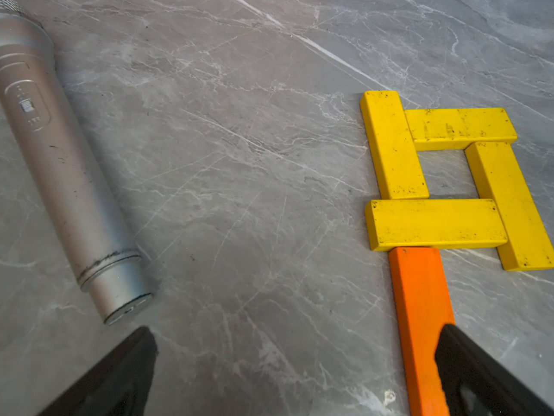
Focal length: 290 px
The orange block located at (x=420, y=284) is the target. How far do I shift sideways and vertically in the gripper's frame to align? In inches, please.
2.9 inches to the right; 1.9 inches down
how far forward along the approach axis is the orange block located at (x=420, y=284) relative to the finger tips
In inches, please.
approx. 2.7 inches
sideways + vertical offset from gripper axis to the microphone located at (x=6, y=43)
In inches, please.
7.5 inches to the left; 2.9 inches up
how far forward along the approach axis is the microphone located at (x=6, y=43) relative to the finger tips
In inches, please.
approx. 5.6 inches
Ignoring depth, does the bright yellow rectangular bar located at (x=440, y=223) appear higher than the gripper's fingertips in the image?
yes
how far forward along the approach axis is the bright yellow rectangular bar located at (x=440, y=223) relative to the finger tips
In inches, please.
approx. 3.8 inches
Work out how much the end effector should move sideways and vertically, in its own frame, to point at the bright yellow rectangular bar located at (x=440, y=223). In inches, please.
3.8 inches to the right; 1.0 inches down
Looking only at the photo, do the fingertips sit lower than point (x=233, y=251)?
yes
